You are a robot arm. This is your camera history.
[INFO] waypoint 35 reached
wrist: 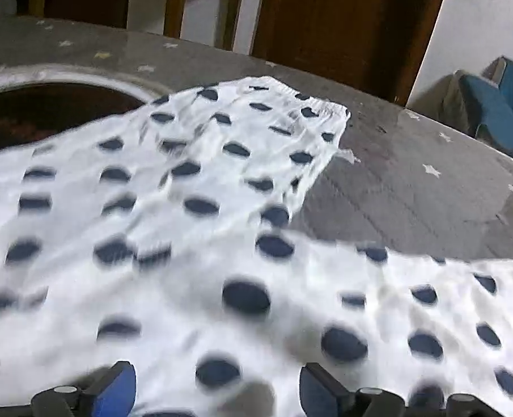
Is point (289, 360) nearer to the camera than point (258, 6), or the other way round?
point (289, 360)

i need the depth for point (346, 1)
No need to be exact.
roughly 2.1 m

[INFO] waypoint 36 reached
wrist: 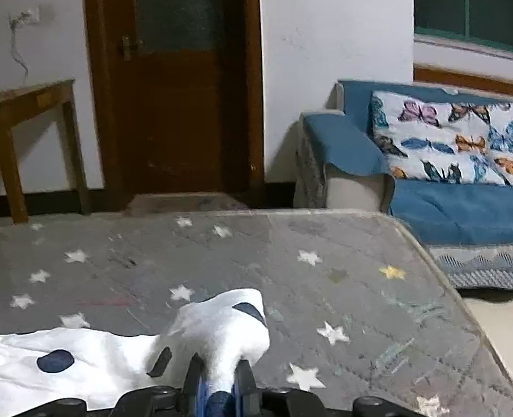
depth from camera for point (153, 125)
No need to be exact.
roughly 2.3 m

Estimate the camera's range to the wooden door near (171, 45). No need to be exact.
roughly 2.2 m

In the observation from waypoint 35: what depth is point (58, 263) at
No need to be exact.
roughly 0.2 m

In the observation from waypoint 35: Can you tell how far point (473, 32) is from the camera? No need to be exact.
roughly 1.8 m

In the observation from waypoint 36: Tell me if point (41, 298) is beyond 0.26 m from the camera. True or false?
true

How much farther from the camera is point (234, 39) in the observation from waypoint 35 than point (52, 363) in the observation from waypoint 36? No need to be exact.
2.0 m

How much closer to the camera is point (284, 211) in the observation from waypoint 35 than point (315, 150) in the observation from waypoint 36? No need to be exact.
1.2 m

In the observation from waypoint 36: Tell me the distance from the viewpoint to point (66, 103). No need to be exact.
roughly 2.0 m

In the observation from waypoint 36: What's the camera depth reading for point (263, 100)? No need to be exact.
roughly 2.1 m

